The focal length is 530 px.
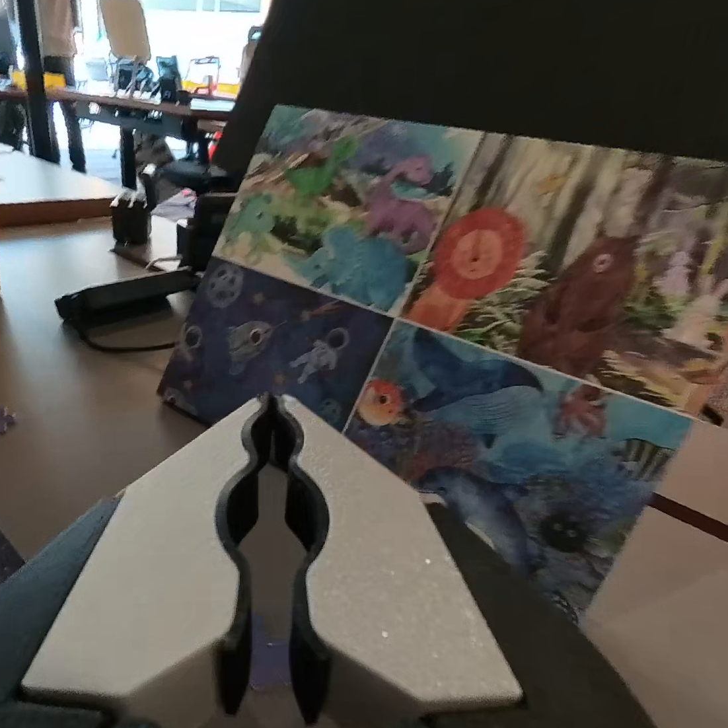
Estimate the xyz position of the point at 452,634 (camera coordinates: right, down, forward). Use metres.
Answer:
(0.011, 0.037, 0.070)

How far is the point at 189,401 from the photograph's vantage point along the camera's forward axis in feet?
1.185

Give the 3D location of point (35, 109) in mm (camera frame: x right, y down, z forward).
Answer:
(-901, -675, 1419)

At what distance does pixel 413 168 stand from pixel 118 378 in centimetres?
25.6

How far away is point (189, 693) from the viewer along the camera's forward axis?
6.0cm

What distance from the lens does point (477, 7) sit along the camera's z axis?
351mm

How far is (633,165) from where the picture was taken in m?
0.297

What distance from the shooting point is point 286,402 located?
0.126 metres

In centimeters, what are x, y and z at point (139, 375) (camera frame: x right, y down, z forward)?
(-18.4, 1.0, 40.5)

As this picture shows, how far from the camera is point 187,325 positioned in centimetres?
37.6

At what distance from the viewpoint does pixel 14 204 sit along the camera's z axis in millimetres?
718

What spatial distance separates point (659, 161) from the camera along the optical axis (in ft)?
0.962

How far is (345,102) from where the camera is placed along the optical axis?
1.239 ft
